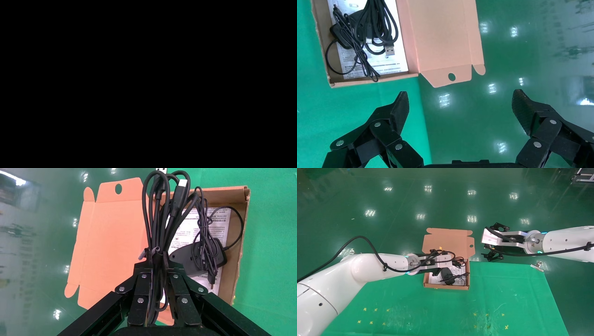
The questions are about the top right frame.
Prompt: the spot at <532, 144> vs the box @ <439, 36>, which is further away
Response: the box @ <439, 36>

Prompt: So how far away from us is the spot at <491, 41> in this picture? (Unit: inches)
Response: 26.8 inches

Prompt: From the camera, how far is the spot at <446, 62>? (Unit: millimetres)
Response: 447 millimetres

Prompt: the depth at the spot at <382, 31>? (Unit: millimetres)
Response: 392 millimetres

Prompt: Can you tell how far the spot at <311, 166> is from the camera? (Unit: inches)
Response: 12.3 inches

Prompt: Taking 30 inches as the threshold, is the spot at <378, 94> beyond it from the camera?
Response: nope

